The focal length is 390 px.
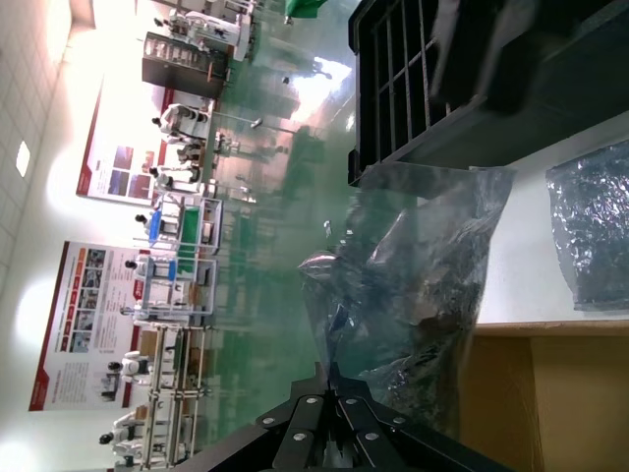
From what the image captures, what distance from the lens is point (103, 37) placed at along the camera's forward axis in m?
7.132

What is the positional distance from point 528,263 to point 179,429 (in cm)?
660.0

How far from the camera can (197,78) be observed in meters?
6.969

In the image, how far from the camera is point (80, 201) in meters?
6.737

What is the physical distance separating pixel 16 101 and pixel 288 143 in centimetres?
457.2

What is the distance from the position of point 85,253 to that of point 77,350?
1.651 metres

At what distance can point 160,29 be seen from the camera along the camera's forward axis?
22.233 feet

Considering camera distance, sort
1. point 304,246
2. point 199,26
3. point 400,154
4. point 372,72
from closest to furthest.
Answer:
1. point 400,154
2. point 372,72
3. point 304,246
4. point 199,26

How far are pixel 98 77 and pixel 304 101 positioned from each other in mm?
5288

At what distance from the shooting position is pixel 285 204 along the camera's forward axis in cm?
393.0

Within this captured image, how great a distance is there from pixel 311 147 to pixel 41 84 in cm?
557.5

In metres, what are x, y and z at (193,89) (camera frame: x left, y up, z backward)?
(2.226, 2.701, -7.195)

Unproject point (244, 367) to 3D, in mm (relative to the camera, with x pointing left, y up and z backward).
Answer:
(800, -1572, -4551)

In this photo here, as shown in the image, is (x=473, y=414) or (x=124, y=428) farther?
(x=124, y=428)

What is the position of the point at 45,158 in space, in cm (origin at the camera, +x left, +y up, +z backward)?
(462.4, 130.9, -662.8)

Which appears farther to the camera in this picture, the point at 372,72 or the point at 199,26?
the point at 199,26

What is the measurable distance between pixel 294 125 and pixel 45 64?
202.23 inches

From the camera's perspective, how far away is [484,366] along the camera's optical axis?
0.426 m

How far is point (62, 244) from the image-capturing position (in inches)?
258.65

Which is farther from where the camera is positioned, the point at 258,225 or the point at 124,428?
the point at 124,428

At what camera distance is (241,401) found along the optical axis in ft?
14.521

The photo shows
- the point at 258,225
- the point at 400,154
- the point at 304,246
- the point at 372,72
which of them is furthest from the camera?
the point at 258,225

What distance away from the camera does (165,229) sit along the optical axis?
6.257 meters
